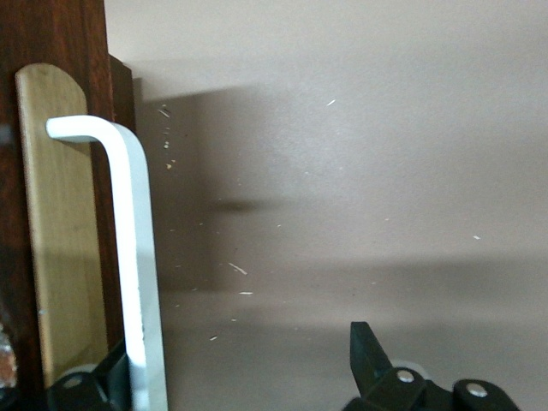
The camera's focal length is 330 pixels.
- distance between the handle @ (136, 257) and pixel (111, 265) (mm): 53
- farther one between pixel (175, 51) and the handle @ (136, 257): pixel (175, 51)
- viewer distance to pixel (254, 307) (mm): 272
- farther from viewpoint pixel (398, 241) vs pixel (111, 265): pixel (398, 241)
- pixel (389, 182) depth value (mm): 246
